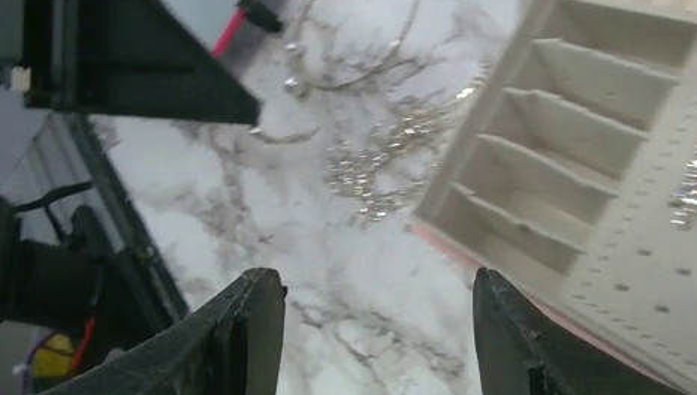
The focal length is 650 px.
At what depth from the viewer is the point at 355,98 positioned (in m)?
0.41

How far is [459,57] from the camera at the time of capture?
36.3cm

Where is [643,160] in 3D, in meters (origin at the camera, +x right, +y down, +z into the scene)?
(0.090, -0.011, 0.190)

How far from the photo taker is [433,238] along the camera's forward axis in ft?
0.76

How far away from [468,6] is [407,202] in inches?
4.74

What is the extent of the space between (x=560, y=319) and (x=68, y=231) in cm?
51.8

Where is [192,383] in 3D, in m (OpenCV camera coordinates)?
(-0.020, 0.024, 0.087)

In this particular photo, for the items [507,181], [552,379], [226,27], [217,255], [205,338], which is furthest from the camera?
[226,27]

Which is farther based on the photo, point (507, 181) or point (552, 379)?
point (507, 181)

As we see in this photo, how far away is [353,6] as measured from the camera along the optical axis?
1.458ft

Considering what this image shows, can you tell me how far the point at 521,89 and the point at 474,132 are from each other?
0.95 inches

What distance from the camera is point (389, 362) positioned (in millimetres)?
327

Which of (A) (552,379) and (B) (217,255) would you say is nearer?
(A) (552,379)

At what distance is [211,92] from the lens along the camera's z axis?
0.31m

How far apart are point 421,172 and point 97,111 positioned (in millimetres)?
163

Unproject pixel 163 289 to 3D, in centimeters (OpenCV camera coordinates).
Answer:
(-13.4, 6.7, 48.6)

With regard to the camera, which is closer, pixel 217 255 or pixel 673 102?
pixel 673 102

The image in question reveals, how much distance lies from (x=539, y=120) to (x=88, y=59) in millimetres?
195

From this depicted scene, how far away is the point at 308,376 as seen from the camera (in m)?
0.36

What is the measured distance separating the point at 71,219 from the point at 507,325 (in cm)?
57.8

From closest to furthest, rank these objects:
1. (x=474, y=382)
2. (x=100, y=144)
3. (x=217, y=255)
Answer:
(x=474, y=382), (x=217, y=255), (x=100, y=144)

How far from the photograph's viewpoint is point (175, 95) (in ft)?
1.00

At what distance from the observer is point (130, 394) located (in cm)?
7.9
